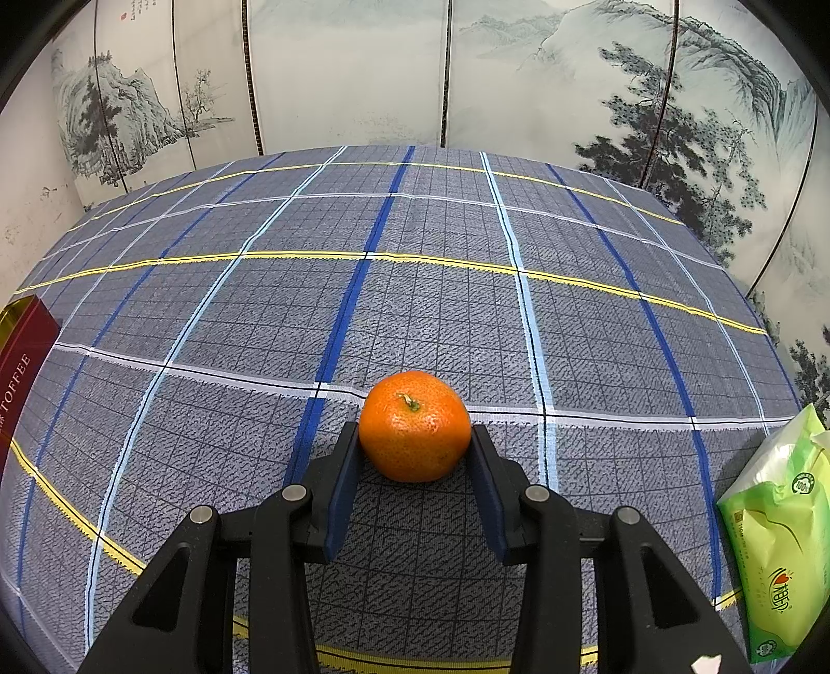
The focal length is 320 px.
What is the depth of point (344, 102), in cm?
58.2
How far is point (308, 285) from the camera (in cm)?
18.8
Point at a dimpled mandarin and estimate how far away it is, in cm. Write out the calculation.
Location: (413, 425)
Edge pixels: (359, 426), (471, 426)
Size in the image = 471 − 359 = 112 px
Real size ≈ 3.8 cm
Distance = focal length × real size ÷ size in the image = 320 × 3.8 ÷ 112 = 10.9 cm
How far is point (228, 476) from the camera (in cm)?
11.2
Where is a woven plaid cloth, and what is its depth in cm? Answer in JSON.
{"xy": [441, 290], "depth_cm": 18.6}
